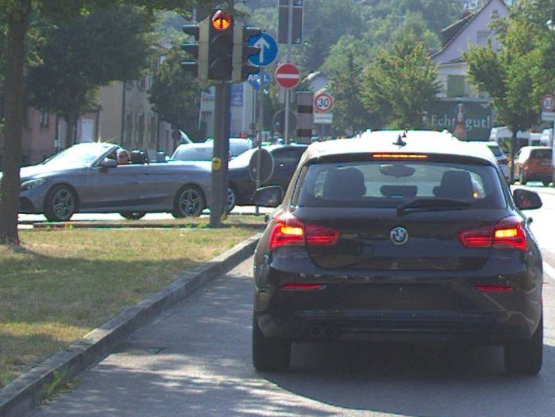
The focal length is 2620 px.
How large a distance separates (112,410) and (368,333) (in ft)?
6.42

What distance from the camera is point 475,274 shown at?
50.0 ft

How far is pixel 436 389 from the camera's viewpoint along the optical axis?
49.8ft

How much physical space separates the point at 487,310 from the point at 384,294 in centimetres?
61

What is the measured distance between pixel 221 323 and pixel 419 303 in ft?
16.0

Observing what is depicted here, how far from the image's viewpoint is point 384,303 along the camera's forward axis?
1523 centimetres

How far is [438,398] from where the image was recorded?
48.0 ft

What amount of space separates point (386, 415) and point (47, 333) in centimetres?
402

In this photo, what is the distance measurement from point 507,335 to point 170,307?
5.24 m

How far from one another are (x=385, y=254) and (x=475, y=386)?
93 centimetres

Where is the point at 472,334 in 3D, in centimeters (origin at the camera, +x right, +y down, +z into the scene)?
(113, 73, 1523)

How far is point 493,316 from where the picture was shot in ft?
50.0

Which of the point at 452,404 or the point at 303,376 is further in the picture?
the point at 303,376

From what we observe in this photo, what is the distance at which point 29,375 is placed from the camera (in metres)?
14.4

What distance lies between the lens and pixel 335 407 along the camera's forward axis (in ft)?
46.4

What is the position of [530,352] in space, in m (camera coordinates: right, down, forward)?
(1.52, 0.87, 15.76)

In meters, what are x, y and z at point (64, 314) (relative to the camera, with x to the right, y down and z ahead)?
(-1.50, 0.75, 18.73)

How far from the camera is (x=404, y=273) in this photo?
50.0 feet

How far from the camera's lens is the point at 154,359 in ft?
55.6
